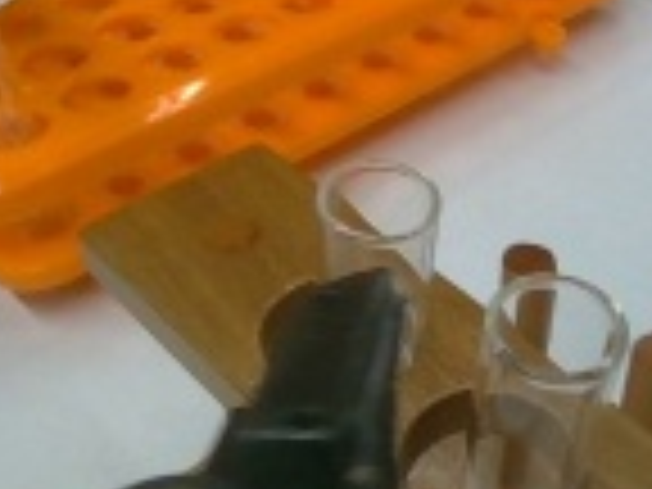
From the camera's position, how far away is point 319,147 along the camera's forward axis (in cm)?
28.9

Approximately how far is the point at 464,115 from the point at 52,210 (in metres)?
0.133

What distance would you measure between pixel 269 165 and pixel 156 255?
26 mm

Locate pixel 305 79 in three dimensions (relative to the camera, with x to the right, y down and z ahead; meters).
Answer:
(-0.005, -0.045, 0.275)

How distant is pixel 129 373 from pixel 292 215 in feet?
0.360

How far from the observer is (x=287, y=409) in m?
0.074

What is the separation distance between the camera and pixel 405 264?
3.92 inches

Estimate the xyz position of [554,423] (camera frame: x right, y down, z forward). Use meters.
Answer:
(0.020, 0.016, 0.084)

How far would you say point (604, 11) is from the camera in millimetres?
361

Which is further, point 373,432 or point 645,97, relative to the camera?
point 645,97

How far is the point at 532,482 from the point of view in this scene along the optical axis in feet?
0.349

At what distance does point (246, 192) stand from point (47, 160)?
9.3 centimetres

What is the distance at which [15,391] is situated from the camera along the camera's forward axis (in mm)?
249

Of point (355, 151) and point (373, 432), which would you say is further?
point (355, 151)

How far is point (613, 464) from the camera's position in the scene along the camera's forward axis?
115 millimetres

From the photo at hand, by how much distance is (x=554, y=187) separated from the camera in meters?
0.289

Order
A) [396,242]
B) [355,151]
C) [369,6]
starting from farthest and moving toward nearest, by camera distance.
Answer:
[355,151]
[369,6]
[396,242]

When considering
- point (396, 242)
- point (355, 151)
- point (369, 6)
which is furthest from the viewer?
point (355, 151)

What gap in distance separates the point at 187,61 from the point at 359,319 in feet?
0.647

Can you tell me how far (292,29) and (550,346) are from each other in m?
0.199

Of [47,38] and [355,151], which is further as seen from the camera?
[355,151]

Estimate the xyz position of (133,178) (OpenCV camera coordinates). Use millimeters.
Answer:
(-49, -17, 267)

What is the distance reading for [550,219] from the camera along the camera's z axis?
0.909 feet
